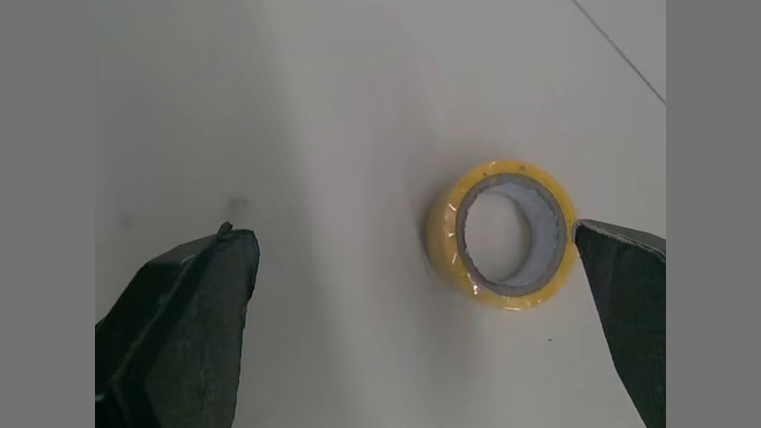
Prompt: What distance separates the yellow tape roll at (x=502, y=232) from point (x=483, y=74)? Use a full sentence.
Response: As the crow flies, the yellow tape roll at (x=502, y=232) to point (x=483, y=74) is 53 mm.

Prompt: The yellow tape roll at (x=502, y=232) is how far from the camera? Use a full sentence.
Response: The distance between the lens and the yellow tape roll at (x=502, y=232) is 142 mm.

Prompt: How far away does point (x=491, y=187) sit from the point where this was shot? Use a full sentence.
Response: Relative to the camera, point (x=491, y=187) sits at a depth of 136 mm.

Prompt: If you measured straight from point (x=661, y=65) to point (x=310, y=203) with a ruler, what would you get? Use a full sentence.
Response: The 3D distance between point (x=661, y=65) and point (x=310, y=203) comes to 142 mm.

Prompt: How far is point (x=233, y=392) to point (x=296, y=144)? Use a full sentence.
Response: As the crow flies, point (x=233, y=392) to point (x=296, y=144) is 73 mm.

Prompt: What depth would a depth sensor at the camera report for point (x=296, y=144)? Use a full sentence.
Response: Seen from the camera, point (x=296, y=144) lies at a depth of 133 mm.

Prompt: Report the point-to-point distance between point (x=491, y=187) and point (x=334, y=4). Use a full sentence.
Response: The estimated distance from point (x=334, y=4) to point (x=491, y=187) is 76 mm.

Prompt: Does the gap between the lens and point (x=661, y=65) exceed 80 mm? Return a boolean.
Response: true

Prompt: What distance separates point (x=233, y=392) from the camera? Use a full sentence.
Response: The range from the camera to point (x=233, y=392) is 82 mm.

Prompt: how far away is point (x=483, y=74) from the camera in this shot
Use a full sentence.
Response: From the lens, point (x=483, y=74) is about 151 mm away.

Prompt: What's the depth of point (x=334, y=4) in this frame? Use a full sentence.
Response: The image puts point (x=334, y=4) at a depth of 142 mm.

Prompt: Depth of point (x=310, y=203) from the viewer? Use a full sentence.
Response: Point (x=310, y=203) sits 131 mm from the camera.

